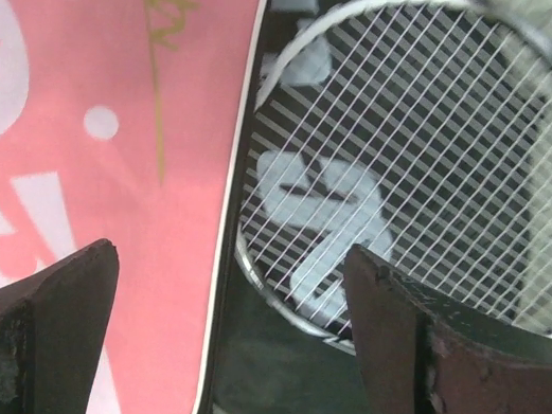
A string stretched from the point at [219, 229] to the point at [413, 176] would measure twelve centimetres.
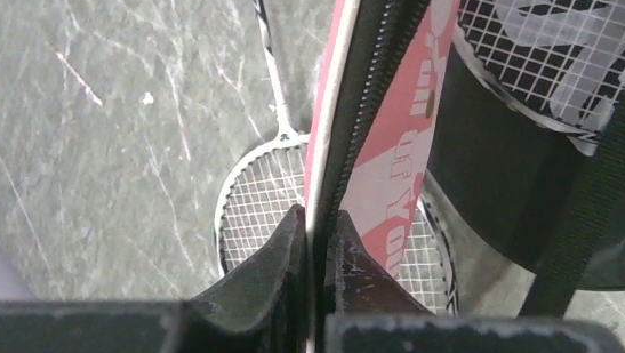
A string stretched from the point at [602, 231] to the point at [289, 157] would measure twenty-one centimetres.
